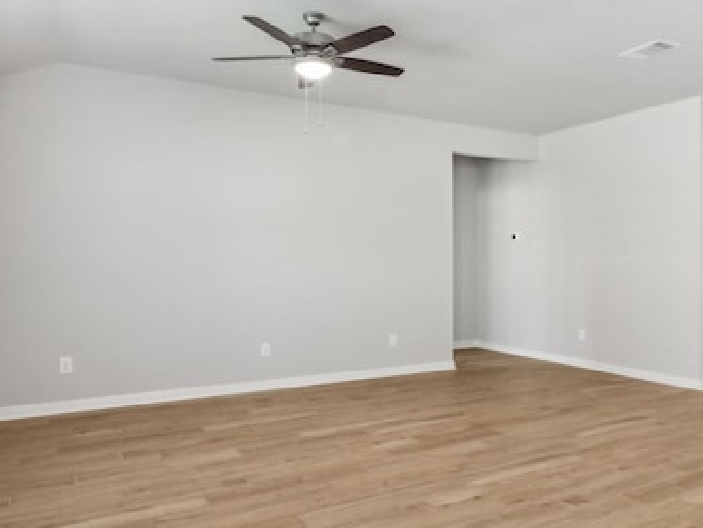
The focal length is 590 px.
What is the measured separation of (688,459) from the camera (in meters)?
3.43

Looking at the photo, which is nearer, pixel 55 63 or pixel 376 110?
pixel 55 63

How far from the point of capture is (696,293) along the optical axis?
5221mm

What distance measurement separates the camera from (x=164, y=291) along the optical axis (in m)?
4.94

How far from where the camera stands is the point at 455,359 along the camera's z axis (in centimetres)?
692

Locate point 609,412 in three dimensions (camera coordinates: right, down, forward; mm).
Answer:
(2010, 1147, 4511)

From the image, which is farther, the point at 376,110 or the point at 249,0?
the point at 376,110

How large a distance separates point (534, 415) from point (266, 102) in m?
3.49

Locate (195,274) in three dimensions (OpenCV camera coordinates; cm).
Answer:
(-131, 9, 505)

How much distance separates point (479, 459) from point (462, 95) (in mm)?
3225

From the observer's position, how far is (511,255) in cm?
734

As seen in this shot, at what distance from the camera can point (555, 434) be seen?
13.0 feet

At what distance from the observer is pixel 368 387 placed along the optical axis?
5.46 meters

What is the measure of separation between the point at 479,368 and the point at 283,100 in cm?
341

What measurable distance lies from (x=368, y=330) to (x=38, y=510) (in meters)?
3.44

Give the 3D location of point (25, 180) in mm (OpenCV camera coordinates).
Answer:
(-2420, -626, 4527)

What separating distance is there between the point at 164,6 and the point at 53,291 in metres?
2.33

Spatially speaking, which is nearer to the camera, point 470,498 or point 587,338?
point 470,498

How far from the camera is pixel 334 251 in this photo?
5.67 metres

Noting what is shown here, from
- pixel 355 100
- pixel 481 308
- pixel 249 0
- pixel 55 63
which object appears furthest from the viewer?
pixel 481 308

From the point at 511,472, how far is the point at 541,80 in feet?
10.3

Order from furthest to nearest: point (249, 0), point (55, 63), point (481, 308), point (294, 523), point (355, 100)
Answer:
point (481, 308)
point (355, 100)
point (55, 63)
point (249, 0)
point (294, 523)

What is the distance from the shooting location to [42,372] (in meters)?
4.56
